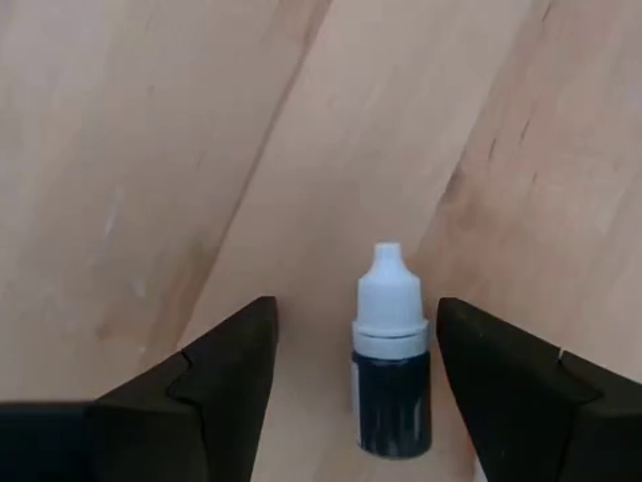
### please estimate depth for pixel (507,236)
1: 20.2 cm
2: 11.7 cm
2

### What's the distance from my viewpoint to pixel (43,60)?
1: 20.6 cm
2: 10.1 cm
2

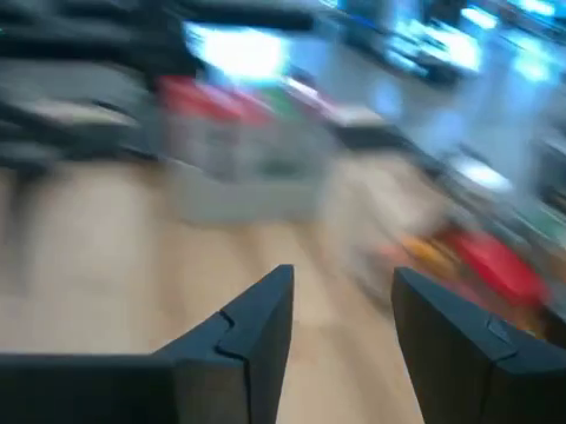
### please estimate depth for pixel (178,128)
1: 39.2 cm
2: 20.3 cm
1

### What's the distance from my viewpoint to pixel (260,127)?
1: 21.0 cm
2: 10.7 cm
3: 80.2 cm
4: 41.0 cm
4

